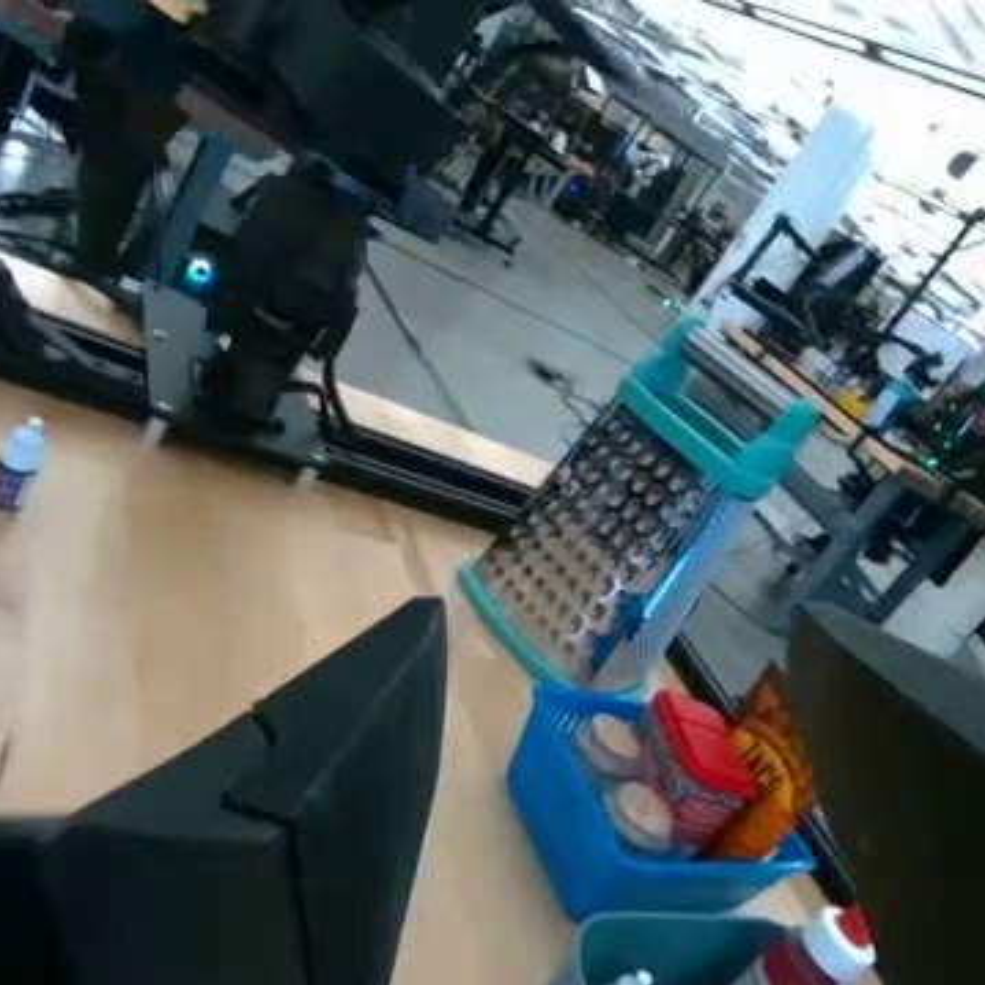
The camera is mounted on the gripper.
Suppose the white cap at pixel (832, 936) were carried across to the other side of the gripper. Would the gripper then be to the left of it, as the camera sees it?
no

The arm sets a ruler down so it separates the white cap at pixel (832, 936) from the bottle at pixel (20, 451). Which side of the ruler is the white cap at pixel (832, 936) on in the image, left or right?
right

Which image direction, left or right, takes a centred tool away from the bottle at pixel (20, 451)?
right

